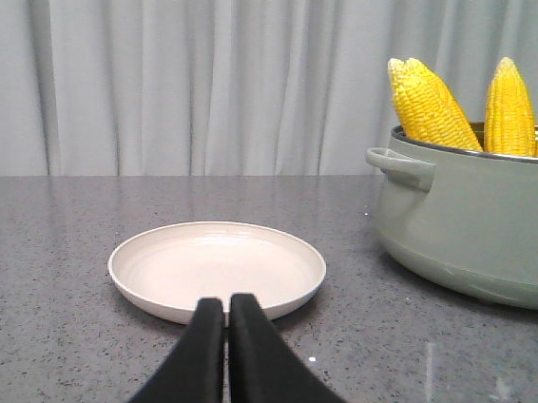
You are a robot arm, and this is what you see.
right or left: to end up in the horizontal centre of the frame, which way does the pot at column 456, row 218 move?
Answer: Left.
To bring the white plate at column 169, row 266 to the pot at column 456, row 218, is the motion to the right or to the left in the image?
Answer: Right.
